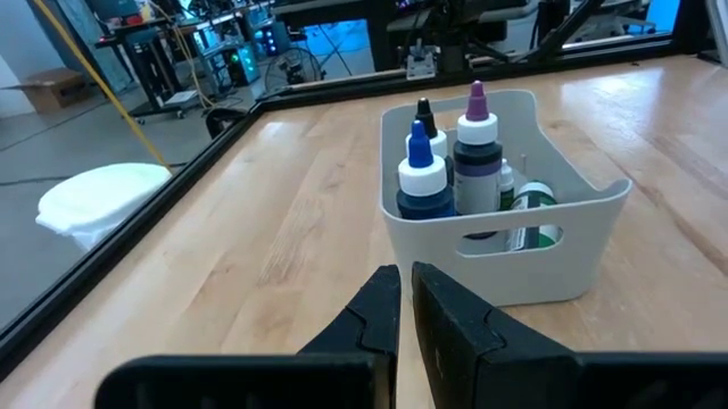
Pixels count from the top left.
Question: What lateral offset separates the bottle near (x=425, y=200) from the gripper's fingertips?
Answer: 2.4 centimetres right

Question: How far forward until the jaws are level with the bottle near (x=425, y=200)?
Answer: ~10.7 centimetres

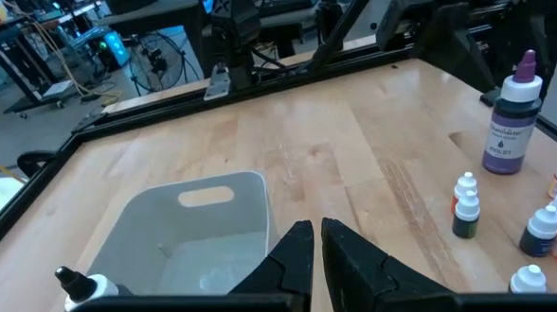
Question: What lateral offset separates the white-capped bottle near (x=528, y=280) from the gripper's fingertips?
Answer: 14.2 centimetres right

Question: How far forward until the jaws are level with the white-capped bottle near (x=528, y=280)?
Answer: ~6.1 centimetres

